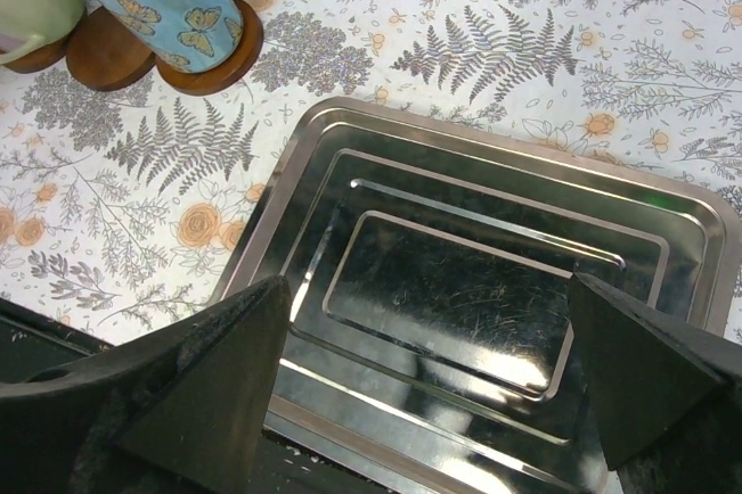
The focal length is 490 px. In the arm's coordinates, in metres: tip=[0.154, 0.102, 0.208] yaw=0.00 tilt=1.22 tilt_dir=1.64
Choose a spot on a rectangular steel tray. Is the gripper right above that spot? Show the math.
Rectangular steel tray: at (427, 223)
Spot straight below the gripper: (489, 350)
Gap right in the image ≈ -0.044 m
Gap up in the image ≈ 0.096 m
Image right, in the arm's axes = (cos(yaw), sin(yaw)) = (cos(0.00), sin(0.00)) = (1.000, 0.000)
Image up, in the arm's axes = (-sin(yaw), cos(yaw)) = (0.000, 1.000)
Move = gap right * image right + gap up * image up = -0.044 * (1.000, 0.000) + 0.096 * (0.000, 1.000) = (-0.044, 0.096) m
Goal = tip + move = (0.154, 0.102) + (-0.044, 0.096) = (0.110, 0.198) m
Length of the move = sqrt((-0.044)^2 + 0.096^2) = 0.106 m
Lined up (within 0.02 m)? 0.106 >= 0.02, so no
